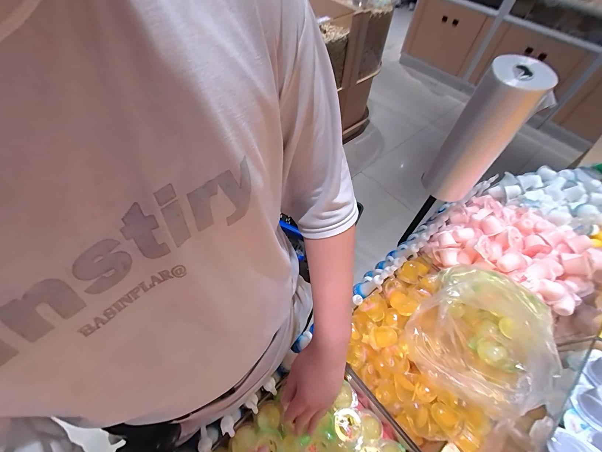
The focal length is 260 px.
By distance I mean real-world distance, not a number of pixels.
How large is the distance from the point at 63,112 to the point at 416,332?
503 mm

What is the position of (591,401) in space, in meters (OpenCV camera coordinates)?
(0.382, 0.231, 0.349)

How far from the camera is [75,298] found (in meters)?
0.17

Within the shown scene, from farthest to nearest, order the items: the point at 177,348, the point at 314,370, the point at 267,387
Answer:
1. the point at 267,387
2. the point at 314,370
3. the point at 177,348

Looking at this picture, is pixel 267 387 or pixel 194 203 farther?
pixel 267 387

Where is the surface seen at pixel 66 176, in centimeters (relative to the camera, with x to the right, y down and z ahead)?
(-12.3, -2.6, 13.9)

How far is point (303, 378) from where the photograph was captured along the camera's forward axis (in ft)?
1.32

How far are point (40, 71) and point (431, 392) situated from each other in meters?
0.59

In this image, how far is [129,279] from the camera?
0.624 feet

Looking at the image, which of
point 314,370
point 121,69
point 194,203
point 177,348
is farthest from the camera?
point 314,370

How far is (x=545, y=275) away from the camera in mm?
528

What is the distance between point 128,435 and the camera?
1.090ft

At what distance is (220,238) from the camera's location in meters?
0.22

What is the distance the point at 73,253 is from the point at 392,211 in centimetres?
203.0

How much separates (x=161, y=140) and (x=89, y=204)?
2.17 inches

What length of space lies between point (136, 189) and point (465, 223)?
70.5 centimetres

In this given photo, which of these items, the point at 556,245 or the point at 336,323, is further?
the point at 556,245

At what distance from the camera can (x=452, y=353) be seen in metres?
0.48

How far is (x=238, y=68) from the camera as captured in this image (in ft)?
0.62

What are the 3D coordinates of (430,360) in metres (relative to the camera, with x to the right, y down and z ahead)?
(0.208, 0.215, 0.424)

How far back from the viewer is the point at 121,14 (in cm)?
13.5

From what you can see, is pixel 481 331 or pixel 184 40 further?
pixel 481 331

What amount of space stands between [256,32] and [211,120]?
0.08m
